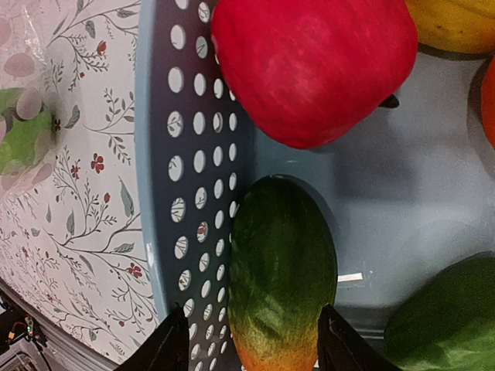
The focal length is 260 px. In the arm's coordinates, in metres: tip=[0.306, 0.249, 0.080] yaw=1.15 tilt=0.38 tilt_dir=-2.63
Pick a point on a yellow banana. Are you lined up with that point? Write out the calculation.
Yellow banana: at (449, 31)
Where the gripper would land: (259, 303)
Error right in the picture ~ 0.081 m
Error up in the picture ~ 0.116 m
Picture right, in the arm's axes = (cos(yaw), sin(yaw)) = (cos(1.15), sin(1.15)) = (0.408, 0.913)
Picture up, in the arm's axes = (-sin(yaw), cos(yaw)) = (-0.913, 0.408)
Move = error right * picture right + error up * picture up = 0.081 * (0.408, 0.913) + 0.116 * (-0.913, 0.408) = (-0.073, 0.121) m
New position = tip + move = (0.306, 0.249) + (-0.073, 0.121) = (0.233, 0.370) m
Distance to move = sqrt((-0.073)**2 + 0.121**2) = 0.141 m
Lined up (within 0.02 m)? 0.141 >= 0.02, so no
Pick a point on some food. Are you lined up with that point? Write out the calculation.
Food: at (284, 262)
Where the gripper would land: (259, 303)
Error right in the picture ~ 0.008 m
Error up in the picture ~ 0.018 m
Picture right, in the arm's axes = (cos(yaw), sin(yaw)) = (cos(1.15), sin(1.15)) = (0.408, 0.913)
Picture up, in the arm's axes = (-sin(yaw), cos(yaw)) = (-0.913, 0.408)
Move = error right * picture right + error up * picture up = 0.008 * (0.408, 0.913) + 0.018 * (-0.913, 0.408) = (-0.013, 0.015) m
New position = tip + move = (0.306, 0.249) + (-0.013, 0.015) = (0.293, 0.264) m
Distance to move = sqrt((-0.013)**2 + 0.015**2) = 0.01985 m
Lined up (within 0.02 m)? 0.01985 < 0.02, so yes
